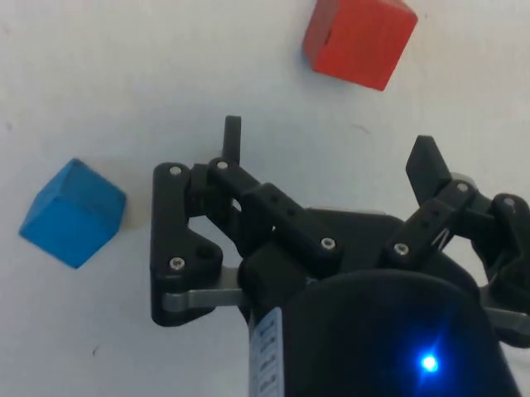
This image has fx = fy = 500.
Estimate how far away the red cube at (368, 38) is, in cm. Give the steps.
Physical span ≈ 6.3 cm
Edges: (311, 21), (403, 49)
Span in pixels = √((403 - 311)² + (49 - 21)²) = 96 px
Distance = focal length · physical span / span in pixels = 500 · 6.3 / 96 = 32.8 cm
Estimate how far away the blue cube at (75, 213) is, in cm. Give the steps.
Physical span ≈ 6.7 cm
Edges: (48, 252), (102, 178)
Span in pixels = √((102 - 48)² + (252 - 178)²) = 92 px
Distance = focal length · physical span / span in pixels = 500 · 6.7 / 92 = 36.4 cm
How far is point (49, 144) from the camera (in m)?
0.38
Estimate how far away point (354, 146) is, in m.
0.40
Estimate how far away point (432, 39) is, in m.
0.35
